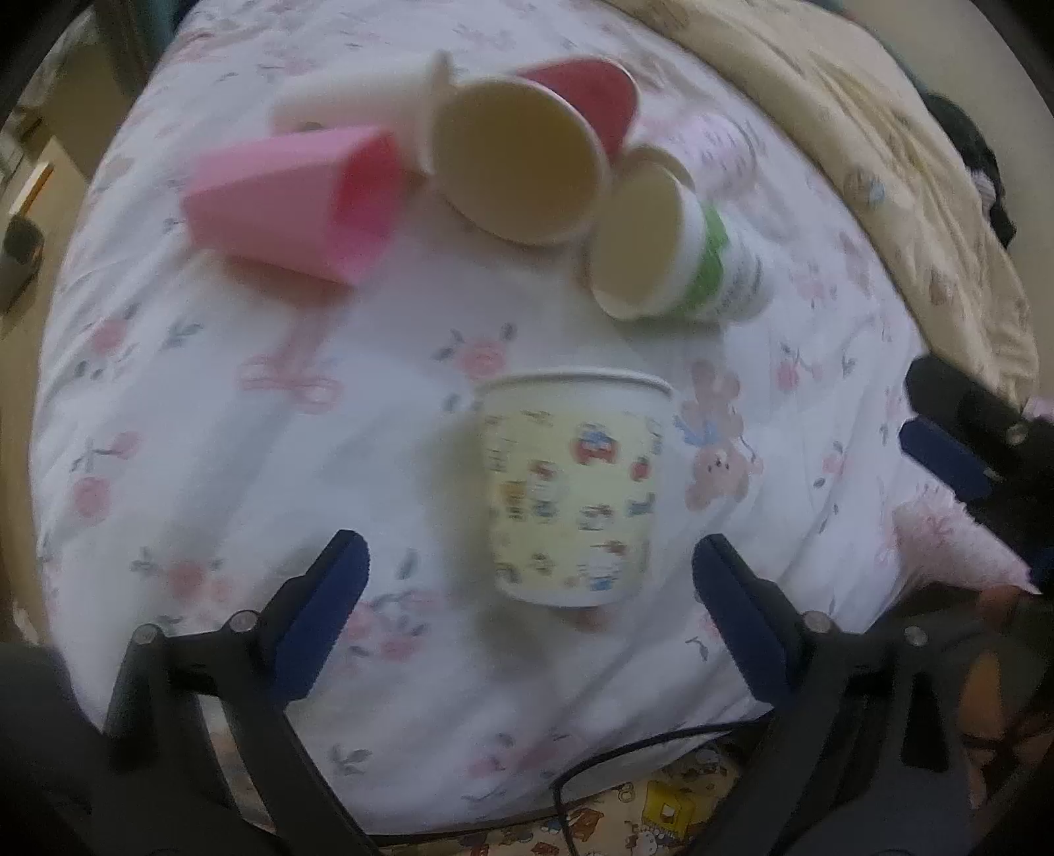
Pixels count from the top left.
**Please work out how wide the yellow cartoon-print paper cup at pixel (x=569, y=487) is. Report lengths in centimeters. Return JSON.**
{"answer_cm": 5.8}

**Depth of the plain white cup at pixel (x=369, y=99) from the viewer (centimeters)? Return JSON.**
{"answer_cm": 12.5}

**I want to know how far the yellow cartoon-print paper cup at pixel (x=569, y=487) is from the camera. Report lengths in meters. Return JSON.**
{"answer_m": 0.115}

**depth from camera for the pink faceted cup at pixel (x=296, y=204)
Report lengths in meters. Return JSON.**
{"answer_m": 0.110}

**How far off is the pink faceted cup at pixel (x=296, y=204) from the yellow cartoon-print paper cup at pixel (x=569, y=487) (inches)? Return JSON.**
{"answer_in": 5.3}

